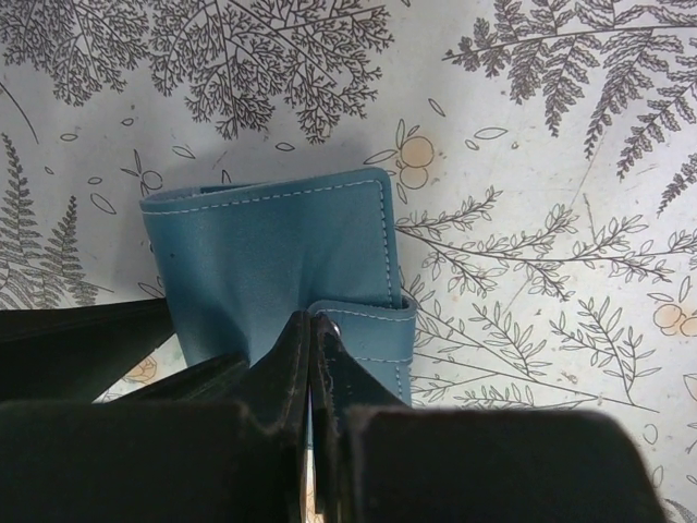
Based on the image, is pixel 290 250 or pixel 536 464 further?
pixel 290 250

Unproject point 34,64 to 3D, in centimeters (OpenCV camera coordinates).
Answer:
(-9.6, -6.0, 13.7)

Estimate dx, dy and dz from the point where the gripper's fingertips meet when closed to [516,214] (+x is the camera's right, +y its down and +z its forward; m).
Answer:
(0.065, -0.035, 0.006)

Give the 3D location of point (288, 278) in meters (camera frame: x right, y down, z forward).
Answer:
(-0.019, 0.005, 0.146)

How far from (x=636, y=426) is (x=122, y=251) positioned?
0.206m

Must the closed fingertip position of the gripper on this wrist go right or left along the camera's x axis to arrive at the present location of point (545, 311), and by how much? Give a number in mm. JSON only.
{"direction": "right", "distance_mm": 80}

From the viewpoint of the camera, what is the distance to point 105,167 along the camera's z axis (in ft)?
0.492

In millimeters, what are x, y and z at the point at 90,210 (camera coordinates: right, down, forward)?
(-89, -18, 156)

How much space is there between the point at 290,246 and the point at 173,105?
57 mm

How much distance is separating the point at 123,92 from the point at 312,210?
0.069m

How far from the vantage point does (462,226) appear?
0.157m

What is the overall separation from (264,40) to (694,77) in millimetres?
121

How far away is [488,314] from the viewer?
171 millimetres

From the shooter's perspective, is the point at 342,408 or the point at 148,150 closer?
the point at 342,408

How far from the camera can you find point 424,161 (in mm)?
148

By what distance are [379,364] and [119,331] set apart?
0.086 meters

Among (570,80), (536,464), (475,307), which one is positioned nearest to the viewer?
(536,464)

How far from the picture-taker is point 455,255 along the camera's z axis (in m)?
0.161

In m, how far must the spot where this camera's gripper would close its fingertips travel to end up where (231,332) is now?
0.027

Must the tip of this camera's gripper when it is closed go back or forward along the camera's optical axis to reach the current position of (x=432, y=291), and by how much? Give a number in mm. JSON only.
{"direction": "forward", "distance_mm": 19}

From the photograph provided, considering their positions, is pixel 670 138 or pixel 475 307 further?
pixel 475 307

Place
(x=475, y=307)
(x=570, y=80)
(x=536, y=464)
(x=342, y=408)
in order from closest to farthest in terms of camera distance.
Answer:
(x=536, y=464) < (x=342, y=408) < (x=570, y=80) < (x=475, y=307)

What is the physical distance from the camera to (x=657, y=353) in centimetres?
17.6

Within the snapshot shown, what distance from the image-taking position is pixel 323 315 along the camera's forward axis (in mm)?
144

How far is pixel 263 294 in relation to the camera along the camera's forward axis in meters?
0.147

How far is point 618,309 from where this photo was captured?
0.169 meters

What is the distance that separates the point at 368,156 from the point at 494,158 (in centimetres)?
3.8
